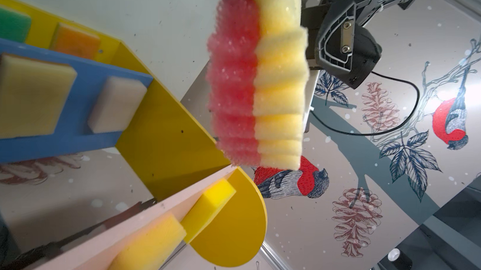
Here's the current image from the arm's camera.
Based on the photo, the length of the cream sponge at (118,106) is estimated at 0.117 meters.
